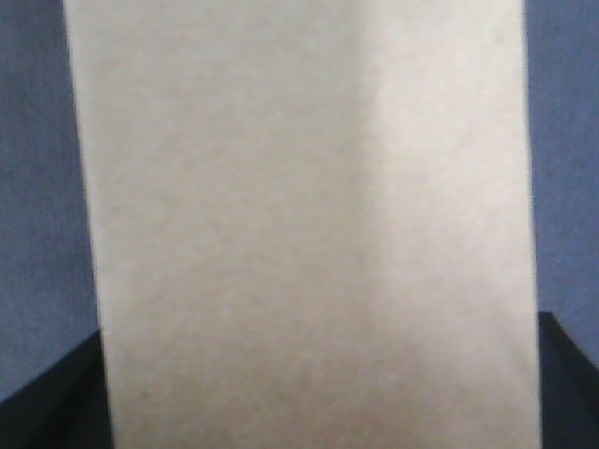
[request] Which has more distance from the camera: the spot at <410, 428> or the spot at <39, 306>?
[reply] the spot at <39, 306>
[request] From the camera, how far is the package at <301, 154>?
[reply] 7.5 cm
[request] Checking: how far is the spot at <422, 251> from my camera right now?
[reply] 7.6 cm
